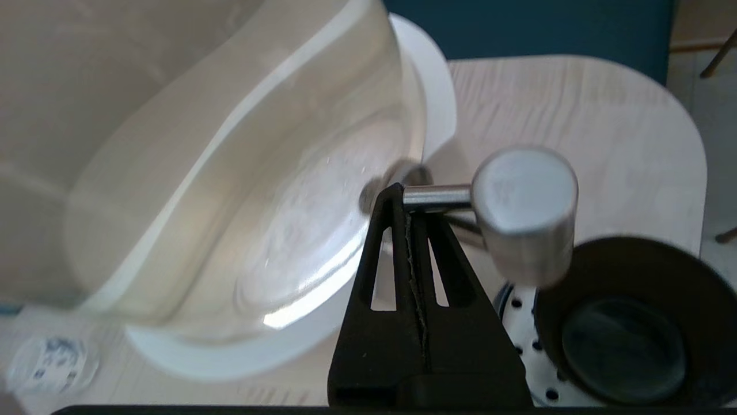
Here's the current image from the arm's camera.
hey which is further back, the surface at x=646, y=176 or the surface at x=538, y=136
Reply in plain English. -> For the surface at x=646, y=176 versus the surface at x=538, y=136, the deeper object is the surface at x=538, y=136.
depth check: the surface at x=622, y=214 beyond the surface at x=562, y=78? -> Nope
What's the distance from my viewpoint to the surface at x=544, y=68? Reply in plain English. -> The surface at x=544, y=68 lies at roughly 446 mm from the camera.
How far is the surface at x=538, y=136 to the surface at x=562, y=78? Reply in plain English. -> The distance of the surface at x=538, y=136 from the surface at x=562, y=78 is about 85 mm.
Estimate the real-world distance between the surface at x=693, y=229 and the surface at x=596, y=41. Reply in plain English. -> The surface at x=596, y=41 lies at a distance from the surface at x=693, y=229 of about 643 mm.
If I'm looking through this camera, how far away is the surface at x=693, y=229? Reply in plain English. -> Looking through the camera, the surface at x=693, y=229 is about 305 mm away.
